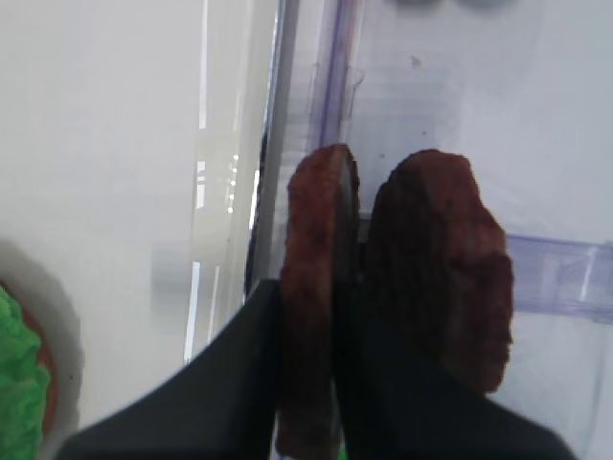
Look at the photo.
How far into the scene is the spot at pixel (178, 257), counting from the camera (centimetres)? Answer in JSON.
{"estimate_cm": 18.9}
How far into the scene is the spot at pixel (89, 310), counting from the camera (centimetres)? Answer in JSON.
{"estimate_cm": 18.7}
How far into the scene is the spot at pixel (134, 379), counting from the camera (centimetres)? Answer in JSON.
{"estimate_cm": 19.3}
